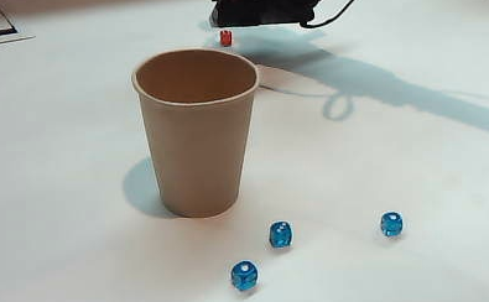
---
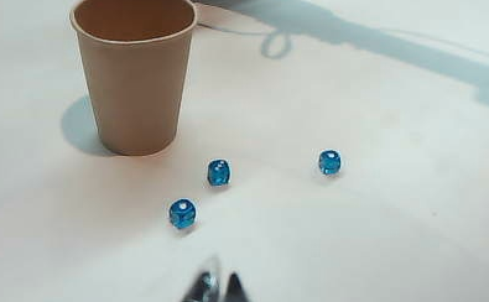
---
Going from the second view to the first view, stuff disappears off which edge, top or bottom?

Bottom.

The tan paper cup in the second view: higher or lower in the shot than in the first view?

Higher.

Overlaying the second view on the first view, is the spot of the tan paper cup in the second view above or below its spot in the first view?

Above.

